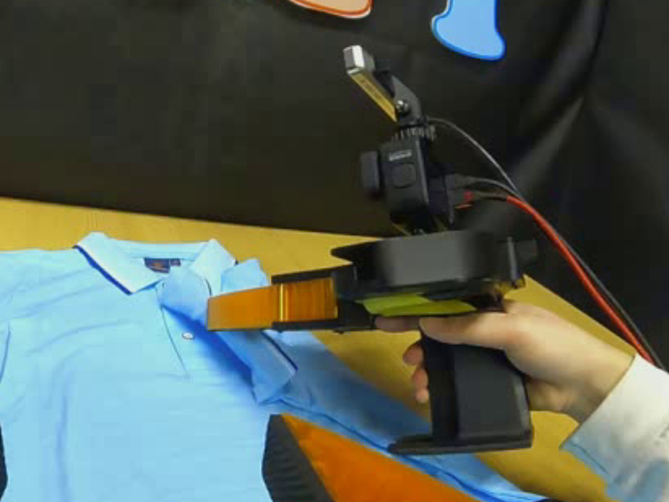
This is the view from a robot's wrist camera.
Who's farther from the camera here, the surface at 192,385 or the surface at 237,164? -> The surface at 237,164
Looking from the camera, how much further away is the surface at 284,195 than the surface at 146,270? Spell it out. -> Nine inches
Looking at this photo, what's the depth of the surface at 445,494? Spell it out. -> Five inches
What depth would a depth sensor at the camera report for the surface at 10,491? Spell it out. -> Seven inches
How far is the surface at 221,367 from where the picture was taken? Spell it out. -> Fourteen inches
